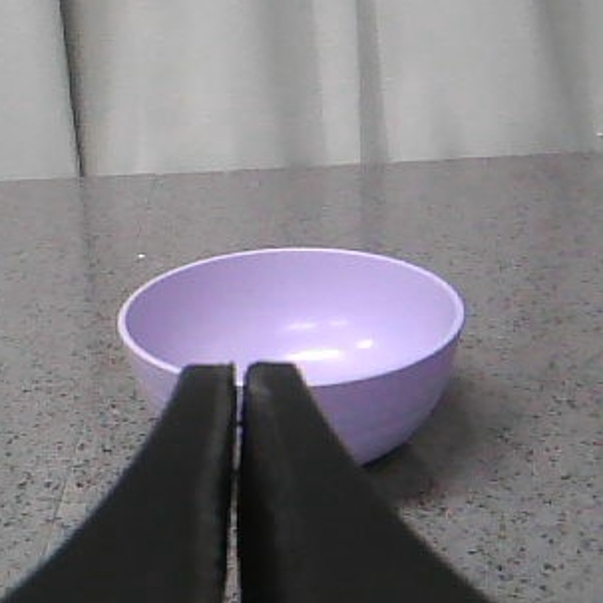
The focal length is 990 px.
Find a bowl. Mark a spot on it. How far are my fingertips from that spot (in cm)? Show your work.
Where the fingertips would meet: pixel (243, 437), depth ≈ 12.0 cm
Bowl: pixel (369, 325), depth ≈ 42.6 cm
Ahead = object depth - fingertip depth = 42.6 - 12.0 = 30.6 cm
Right of the fingertips ≈ 5.4 cm
Down from the fingertips ≈ 2.8 cm
Total distance = sqrt(ahead^2 + right^2 + down^2) = sqrt(30.6^2 + 5.4^2 + 2.8^2) = 31.2 cm
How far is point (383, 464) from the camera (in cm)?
37.9
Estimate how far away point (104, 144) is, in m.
0.830
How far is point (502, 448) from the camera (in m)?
0.387
